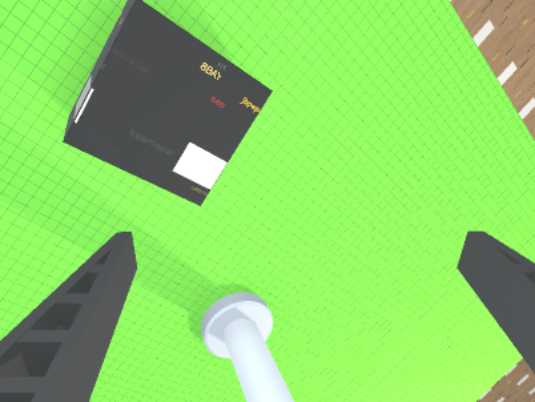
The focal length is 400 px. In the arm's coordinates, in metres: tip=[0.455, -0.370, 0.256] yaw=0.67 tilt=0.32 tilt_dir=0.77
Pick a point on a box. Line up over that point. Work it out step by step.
Box: pixel (164, 105)
Spot straight below the gripper: (176, 106)
Gap right in the picture: about -0.009 m
Gap up in the picture: about 0.001 m
Picture right, in the arm's axes = (cos(yaw), sin(yaw)) = (cos(0.67), sin(0.67)) = (0.784, 0.621)
Picture up, in the arm's axes = (-sin(yaw), cos(yaw)) = (-0.621, 0.784)
Move = gap right * picture right + gap up * picture up = -0.009 * (0.784, 0.621) + 0.001 * (-0.621, 0.784) = (-0.008, -0.005) m
Goal = tip + move = (0.455, -0.370) + (-0.008, -0.005) = (0.447, -0.375) m
Length of the move = sqrt((-0.008)^2 + (-0.005)^2) = 0.009 m
Lined up before the move (within 0.02 m)? 0.009 < 0.02, so yes
